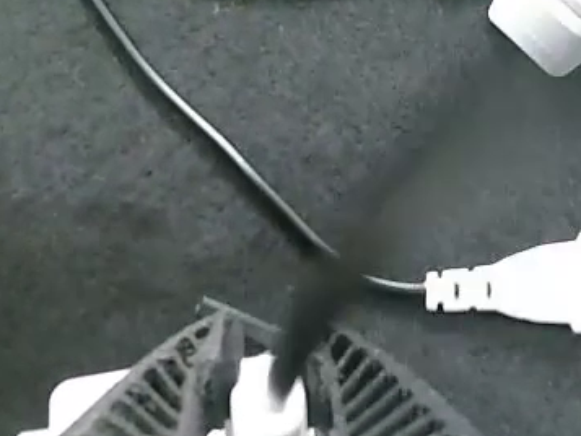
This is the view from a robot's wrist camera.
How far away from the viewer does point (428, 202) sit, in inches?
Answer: Around 7.2 in.
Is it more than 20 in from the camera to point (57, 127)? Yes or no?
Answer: No.
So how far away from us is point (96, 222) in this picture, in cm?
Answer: Around 17.5 cm.
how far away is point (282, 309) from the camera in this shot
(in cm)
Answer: Around 16.8 cm.
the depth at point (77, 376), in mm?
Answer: Around 159 mm.
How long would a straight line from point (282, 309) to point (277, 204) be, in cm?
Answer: Around 2.6 cm.
